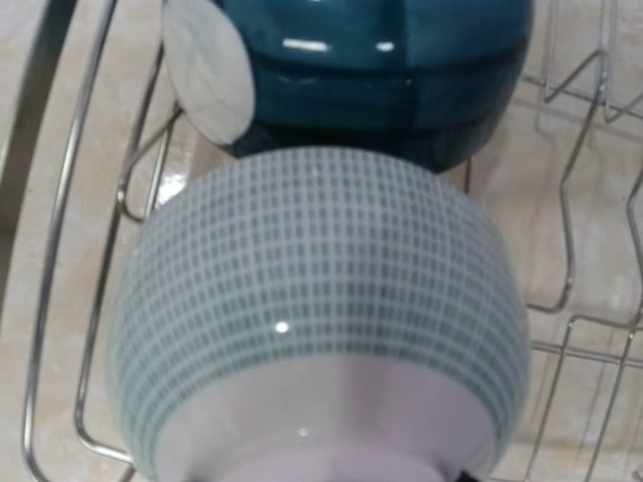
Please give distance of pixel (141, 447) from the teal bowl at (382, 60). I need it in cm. 9.7 centimetres
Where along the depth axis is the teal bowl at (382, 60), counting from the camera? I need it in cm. 10.6 centimetres
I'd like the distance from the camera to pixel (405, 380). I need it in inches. 3.4 inches
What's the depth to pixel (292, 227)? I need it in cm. 9.4 centimetres
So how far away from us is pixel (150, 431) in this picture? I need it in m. 0.097 metres
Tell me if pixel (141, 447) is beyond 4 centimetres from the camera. Yes
